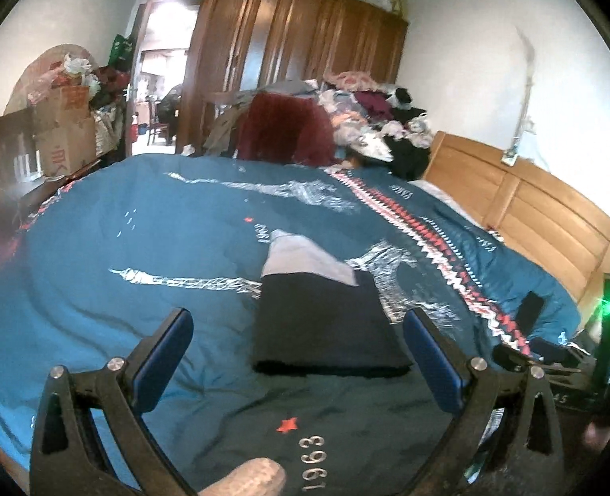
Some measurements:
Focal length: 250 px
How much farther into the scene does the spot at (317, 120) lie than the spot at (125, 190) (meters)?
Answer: 0.82m.
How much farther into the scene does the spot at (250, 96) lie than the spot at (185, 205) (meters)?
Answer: 0.77m.
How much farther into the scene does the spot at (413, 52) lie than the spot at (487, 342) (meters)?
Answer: 1.13m.
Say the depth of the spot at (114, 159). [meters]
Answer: 1.49m.
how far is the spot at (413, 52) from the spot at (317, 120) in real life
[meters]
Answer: 1.34m.
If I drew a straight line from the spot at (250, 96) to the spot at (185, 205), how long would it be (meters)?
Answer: 1.21m.
